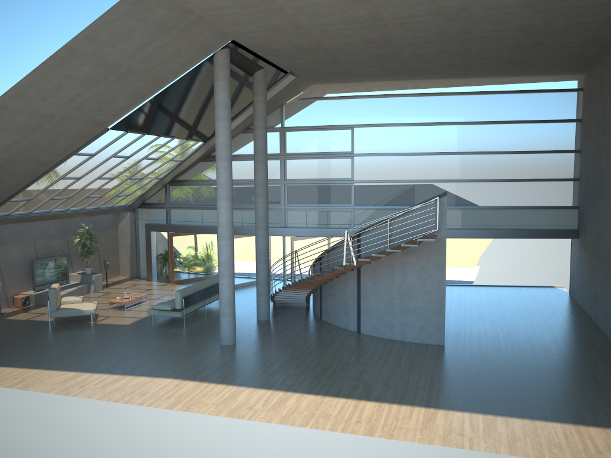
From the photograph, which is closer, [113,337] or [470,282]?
[113,337]

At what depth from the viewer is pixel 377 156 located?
17.7 metres

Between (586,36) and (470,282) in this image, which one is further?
(470,282)

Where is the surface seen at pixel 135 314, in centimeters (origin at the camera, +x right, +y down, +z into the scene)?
(-505, 254, 1570)

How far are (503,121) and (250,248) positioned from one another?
32.3ft

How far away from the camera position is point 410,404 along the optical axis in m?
9.24

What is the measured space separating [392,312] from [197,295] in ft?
18.9

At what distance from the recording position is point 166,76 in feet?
39.5

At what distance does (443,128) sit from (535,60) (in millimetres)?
3631

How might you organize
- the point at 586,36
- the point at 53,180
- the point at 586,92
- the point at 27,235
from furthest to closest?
the point at 27,235
the point at 586,92
the point at 53,180
the point at 586,36

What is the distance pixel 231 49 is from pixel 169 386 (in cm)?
754

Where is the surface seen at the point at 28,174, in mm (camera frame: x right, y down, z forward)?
(-7007, -1380, 13377)

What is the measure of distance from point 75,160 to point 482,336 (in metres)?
11.4

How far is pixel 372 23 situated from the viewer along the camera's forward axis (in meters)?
10.9

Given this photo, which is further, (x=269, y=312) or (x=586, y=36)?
(x=269, y=312)

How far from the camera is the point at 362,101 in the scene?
17658mm

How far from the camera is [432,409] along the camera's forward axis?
904 centimetres

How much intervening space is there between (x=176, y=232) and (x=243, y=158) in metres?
3.97

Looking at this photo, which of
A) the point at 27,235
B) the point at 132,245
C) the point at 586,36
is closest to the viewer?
the point at 586,36

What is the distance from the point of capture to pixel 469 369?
1092 centimetres

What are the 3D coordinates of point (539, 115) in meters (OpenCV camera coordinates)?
(7.50, -3.62, 16.94)

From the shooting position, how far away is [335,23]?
10.9 meters

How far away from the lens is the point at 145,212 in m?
21.2
